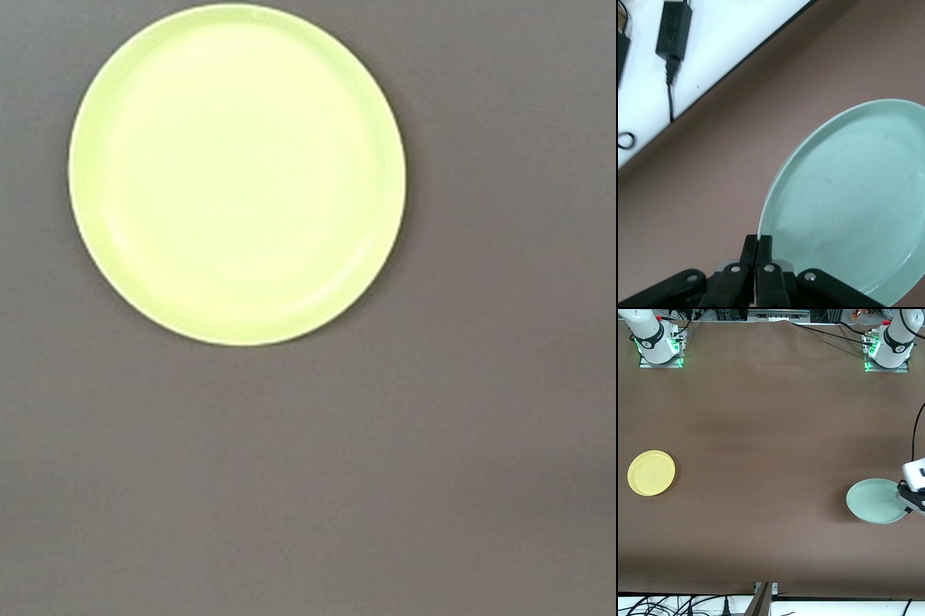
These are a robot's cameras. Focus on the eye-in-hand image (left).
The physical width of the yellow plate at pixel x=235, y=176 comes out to 19 centimeters.
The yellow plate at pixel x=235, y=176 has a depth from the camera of 52 centimeters.
